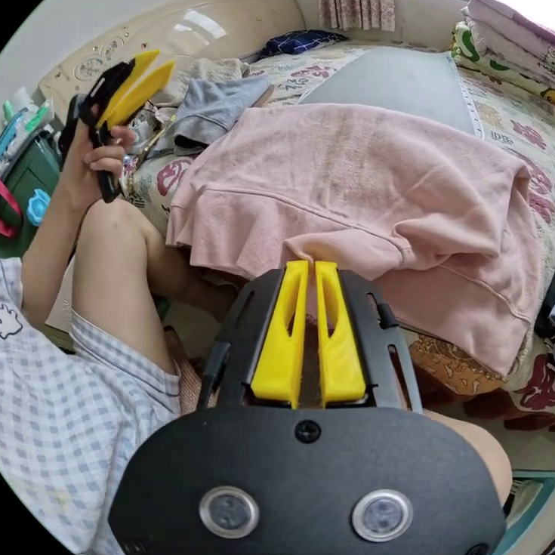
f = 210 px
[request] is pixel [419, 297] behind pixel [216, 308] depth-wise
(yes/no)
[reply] no
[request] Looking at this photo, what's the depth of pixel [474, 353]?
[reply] Maybe 0.195 m.
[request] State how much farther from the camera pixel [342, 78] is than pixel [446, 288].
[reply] 0.380 m, approximately.
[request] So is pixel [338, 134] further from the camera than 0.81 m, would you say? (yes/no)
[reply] no
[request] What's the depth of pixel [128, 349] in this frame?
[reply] Pixel [128, 349] sits about 0.376 m away.
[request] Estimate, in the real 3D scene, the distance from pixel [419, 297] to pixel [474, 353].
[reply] Around 0.115 m, point to point.
